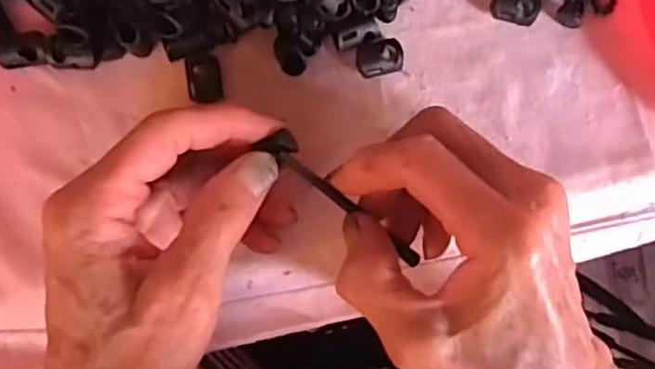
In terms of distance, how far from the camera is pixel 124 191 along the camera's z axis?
22.8cm

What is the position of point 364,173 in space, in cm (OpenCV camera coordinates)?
(1.4, -0.4, 24.0)

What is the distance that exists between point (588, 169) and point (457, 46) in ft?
0.264

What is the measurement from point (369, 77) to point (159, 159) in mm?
100

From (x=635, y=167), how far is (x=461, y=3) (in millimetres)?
107

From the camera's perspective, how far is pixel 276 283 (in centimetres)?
29.3

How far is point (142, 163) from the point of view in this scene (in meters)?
0.231

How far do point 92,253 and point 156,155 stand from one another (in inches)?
1.55

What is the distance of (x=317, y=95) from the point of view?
0.289 m

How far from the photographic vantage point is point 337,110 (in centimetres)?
28.9

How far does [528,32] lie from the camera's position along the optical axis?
29.1 centimetres

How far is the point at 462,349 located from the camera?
21.7 cm

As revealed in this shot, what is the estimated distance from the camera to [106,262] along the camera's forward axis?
0.220m

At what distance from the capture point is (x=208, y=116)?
0.789 feet

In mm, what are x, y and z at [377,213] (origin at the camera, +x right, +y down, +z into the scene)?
(21, 12, 265)

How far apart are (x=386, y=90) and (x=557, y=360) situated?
0.133m

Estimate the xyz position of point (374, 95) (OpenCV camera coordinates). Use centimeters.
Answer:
(2.1, -3.9, 29.0)

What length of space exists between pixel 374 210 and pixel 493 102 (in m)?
0.077
